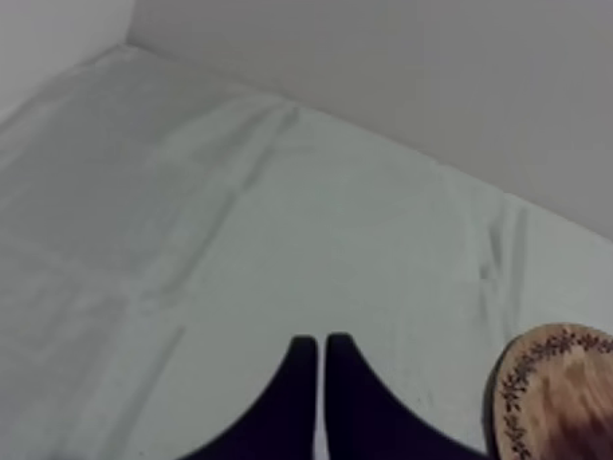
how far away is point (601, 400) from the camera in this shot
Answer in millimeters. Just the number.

419

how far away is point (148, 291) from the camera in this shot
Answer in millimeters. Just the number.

359

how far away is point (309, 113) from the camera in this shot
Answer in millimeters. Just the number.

661

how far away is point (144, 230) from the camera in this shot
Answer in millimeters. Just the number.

406

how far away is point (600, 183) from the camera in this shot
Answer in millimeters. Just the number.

669

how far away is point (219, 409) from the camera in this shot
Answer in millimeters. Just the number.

306

